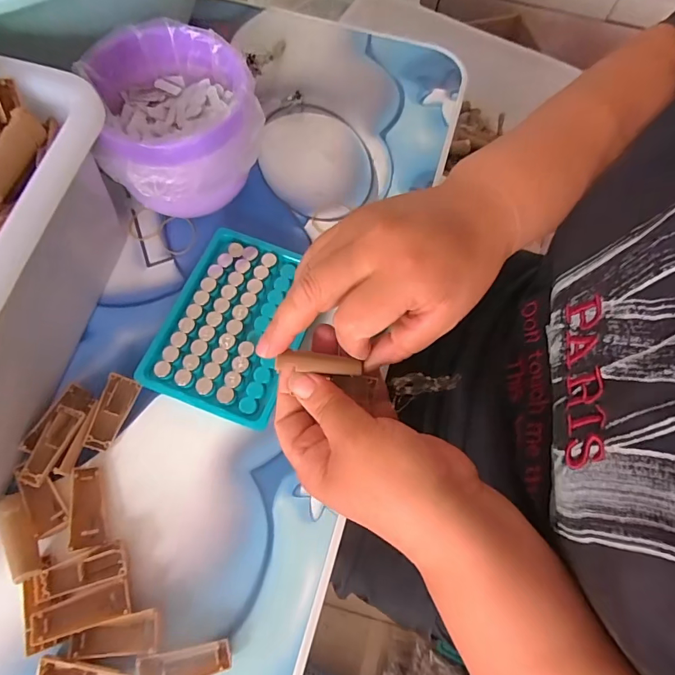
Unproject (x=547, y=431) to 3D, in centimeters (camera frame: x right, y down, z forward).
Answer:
(12.4, 5.6, 26.2)

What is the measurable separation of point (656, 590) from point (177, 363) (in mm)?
275

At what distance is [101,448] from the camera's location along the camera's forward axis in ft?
0.916

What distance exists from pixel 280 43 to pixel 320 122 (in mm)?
94

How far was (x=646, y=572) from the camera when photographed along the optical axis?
16.4 cm

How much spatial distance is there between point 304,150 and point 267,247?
107 millimetres

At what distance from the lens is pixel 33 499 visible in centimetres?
26.6

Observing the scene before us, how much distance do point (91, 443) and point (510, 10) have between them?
1.256m

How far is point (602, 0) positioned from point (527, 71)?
1.968 ft

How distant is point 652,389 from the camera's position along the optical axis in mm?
185

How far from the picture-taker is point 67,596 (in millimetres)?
241

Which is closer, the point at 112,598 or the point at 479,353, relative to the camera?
the point at 112,598

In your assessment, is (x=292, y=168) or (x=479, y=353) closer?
(x=479, y=353)

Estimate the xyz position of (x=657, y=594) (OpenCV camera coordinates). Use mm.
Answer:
(118, 95, 162)

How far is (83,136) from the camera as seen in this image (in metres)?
0.238

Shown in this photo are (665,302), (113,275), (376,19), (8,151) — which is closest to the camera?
(665,302)

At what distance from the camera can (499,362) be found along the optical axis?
315 mm

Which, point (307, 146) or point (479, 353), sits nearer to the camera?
point (479, 353)

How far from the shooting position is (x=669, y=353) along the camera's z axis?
0.185m

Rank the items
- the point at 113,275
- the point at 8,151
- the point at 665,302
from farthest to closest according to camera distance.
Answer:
the point at 113,275, the point at 8,151, the point at 665,302

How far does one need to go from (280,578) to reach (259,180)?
0.294 m

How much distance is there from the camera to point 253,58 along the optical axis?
39.0cm

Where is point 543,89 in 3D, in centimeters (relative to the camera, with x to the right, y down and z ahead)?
(31.4, -37.8, 69.5)
